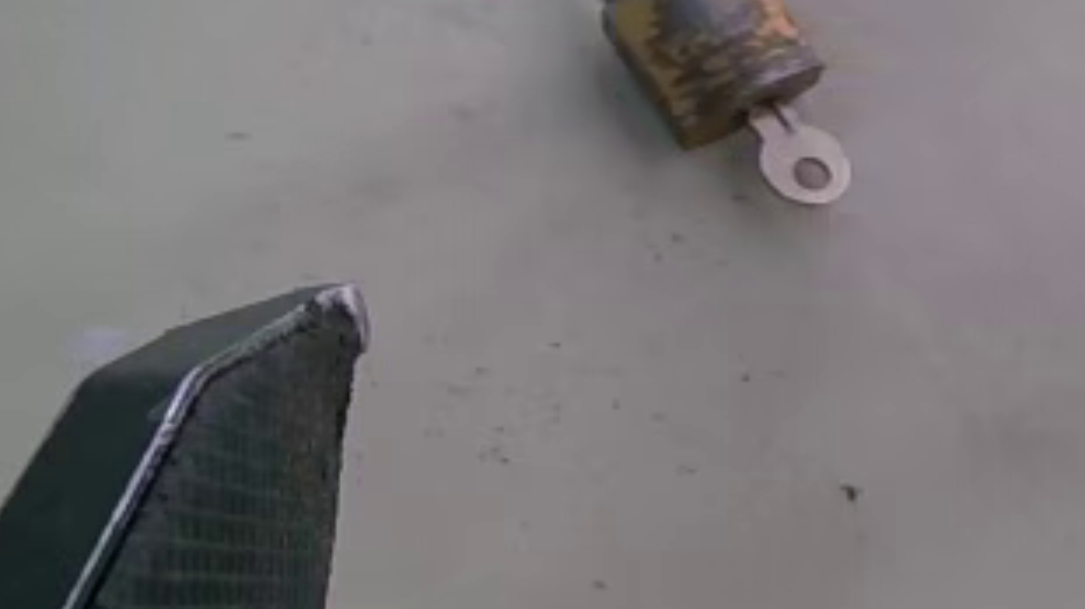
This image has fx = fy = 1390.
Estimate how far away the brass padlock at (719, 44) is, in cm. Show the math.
Physical size ≈ 2.4 cm
Opposite edges: (646, 94), (783, 3)
Size in the image = √((783 − 646)² + (94 − 3)²) = 164 px
Depth = focal length × physical size / size in the image = 1390 × 2.4 / 164 = 20.3 cm
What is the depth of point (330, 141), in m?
0.20
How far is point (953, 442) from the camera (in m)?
0.19
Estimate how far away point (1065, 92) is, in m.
0.22
